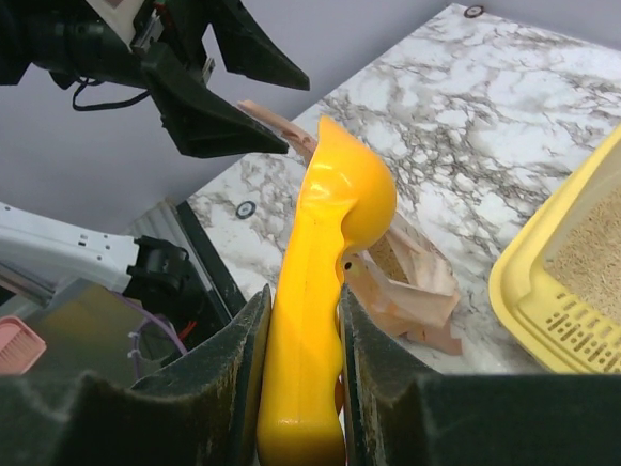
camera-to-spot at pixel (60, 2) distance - 29.8 cm.
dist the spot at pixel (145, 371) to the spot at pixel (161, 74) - 51.1 cm.
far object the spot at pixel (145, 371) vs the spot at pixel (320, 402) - The spot at pixel (145, 371).
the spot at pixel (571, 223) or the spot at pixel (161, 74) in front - The spot at pixel (161, 74).
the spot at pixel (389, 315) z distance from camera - 44.2 cm.
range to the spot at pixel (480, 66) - 75.5 cm.
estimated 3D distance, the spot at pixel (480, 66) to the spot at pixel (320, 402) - 79.6 cm.
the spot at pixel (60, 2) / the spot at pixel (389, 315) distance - 38.6 cm.
